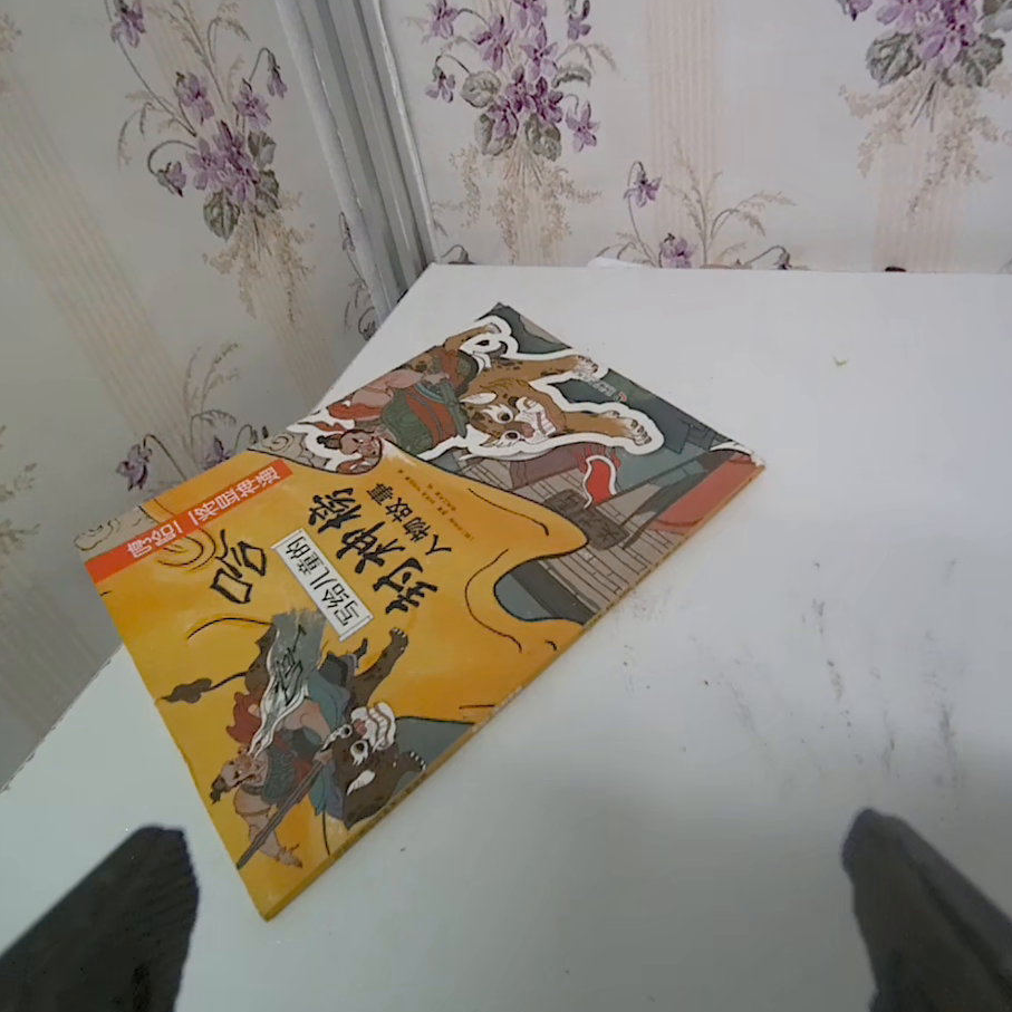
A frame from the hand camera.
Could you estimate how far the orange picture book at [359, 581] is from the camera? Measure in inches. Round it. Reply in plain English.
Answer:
The z-distance from the camera to the orange picture book at [359, 581] is 11 in.
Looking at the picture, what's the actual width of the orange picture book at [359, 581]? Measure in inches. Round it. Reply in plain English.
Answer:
The real width of the orange picture book at [359, 581] is roughly 9 in.
